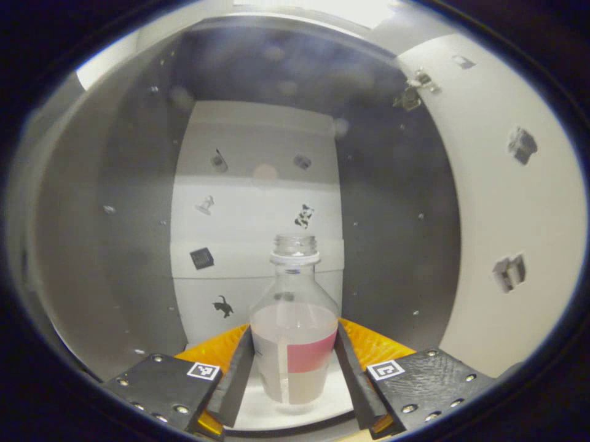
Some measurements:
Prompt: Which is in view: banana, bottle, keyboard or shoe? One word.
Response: Bottle

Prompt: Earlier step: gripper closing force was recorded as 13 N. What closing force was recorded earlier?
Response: The recorded closing force was 13 N.

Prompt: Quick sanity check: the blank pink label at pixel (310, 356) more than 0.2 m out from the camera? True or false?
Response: false

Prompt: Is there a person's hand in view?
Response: No, none visible.

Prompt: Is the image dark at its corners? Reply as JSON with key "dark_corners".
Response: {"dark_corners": true}

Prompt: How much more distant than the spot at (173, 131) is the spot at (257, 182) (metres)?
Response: about 0.118 m

